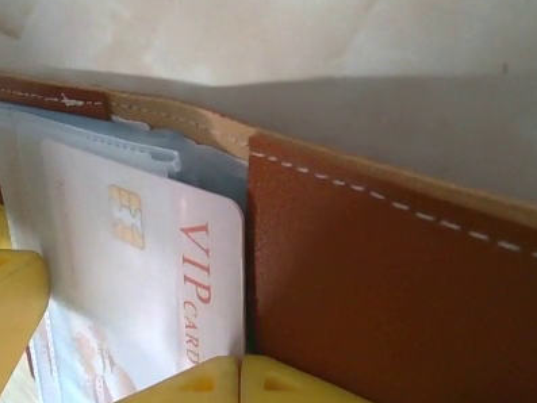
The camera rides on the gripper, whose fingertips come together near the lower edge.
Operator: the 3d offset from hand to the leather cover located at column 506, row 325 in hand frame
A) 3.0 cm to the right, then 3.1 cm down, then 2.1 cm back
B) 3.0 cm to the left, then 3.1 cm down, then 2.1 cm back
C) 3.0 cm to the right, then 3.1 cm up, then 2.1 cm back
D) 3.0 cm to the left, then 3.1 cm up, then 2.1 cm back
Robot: C) 3.0 cm to the right, then 3.1 cm up, then 2.1 cm back
